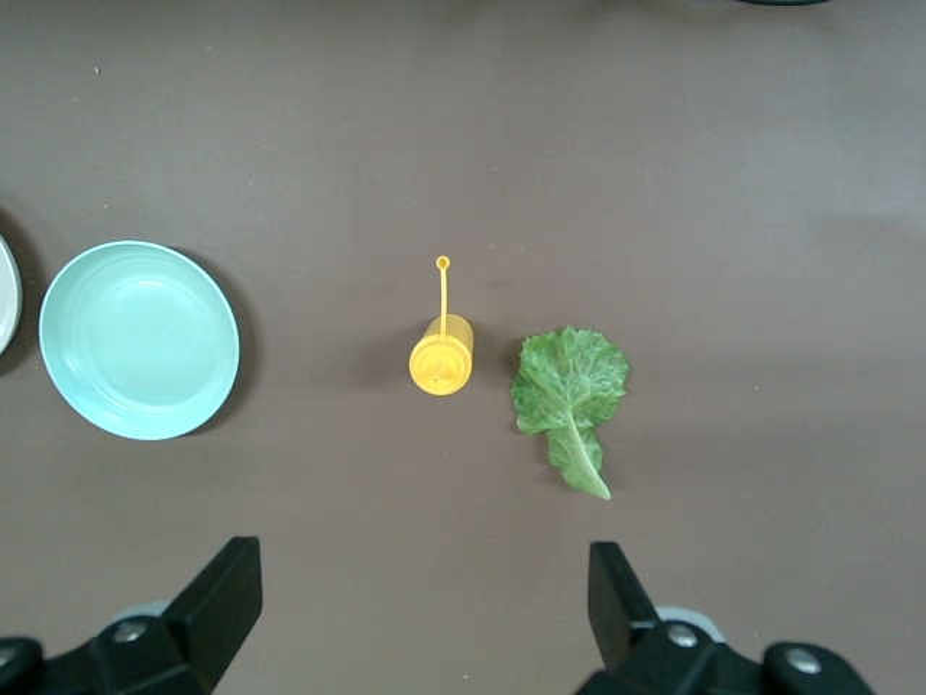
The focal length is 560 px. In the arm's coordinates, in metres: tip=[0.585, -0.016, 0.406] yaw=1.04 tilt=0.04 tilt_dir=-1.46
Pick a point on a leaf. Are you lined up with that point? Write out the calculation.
Leaf: pixel (567, 390)
Spot straight below the gripper: (459, 382)
Gap right in the picture ≈ 0.102 m
Gap up in the picture ≈ -0.035 m
Picture right, in the arm's axes = (cos(yaw), sin(yaw)) = (cos(1.04), sin(1.04)) = (0.506, 0.862)
Picture up, in the arm's axes = (-sin(yaw), cos(yaw)) = (-0.862, 0.506)
Move = gap right × picture right + gap up × picture up = 0.102 × (0.506, 0.862) + (-0.035) × (-0.862, 0.506) = (0.082, 0.070) m
Target = tip + move = (0.585, -0.016) + (0.082, 0.070) = (0.667, 0.054) m
Length of the move = √(0.082² + 0.070²) = 0.108 m
Lined up (within 0.02 m)? 0.108 ≥ 0.02, so no
